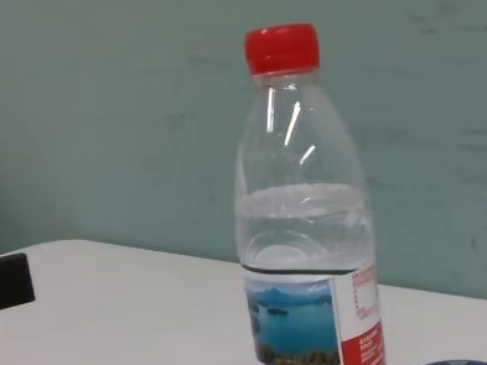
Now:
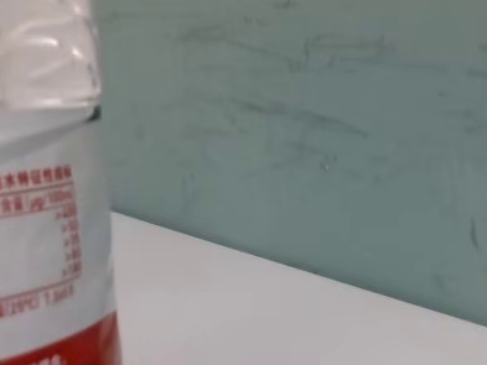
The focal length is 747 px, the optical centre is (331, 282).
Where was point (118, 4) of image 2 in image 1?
[183, 102]
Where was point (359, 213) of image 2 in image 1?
[392, 236]
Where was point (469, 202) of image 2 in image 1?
[467, 223]
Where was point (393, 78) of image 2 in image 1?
[407, 149]
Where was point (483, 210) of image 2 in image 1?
[477, 228]
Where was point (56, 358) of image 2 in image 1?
[375, 330]
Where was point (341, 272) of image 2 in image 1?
[382, 277]
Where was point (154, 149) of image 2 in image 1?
[221, 203]
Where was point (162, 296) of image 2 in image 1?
hidden
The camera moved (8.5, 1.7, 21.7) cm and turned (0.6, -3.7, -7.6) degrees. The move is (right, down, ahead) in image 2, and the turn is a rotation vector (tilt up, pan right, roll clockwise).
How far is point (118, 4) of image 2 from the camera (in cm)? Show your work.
In image 1: (183, 102)
Lens distortion: small
With the camera's turn undone = (183, 102) rotated by (-0.6, 3.7, 7.6) degrees = (257, 97)
Shift in x = 257 - 118 = 139 px
Pixels from centre = 257 - 331 = -74 px
Depth = (focal length · move right - pixels from centre · move ahead) / shift = (747 · 8.5 - (-74) · 21.7) / 139 = (6349.5 - (-1605.8)) / 139 = 7955.3 / 139 = 57.2 cm
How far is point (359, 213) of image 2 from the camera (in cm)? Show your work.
In image 1: (392, 236)
Lens distortion: small
With the camera's turn undone = (392, 236) rotated by (-0.6, 3.7, 7.6) degrees = (446, 255)
Shift in x = 446 - 359 = 87 px
Pixels from centre = 446 - 331 = 115 px
Depth = (focal length · move right - pixels from centre · move ahead) / shift = (747 · 8.5 - 115 · 21.7) / 87 = (6349.5 - 2495.5) / 87 = 3854 / 87 = 44.3 cm
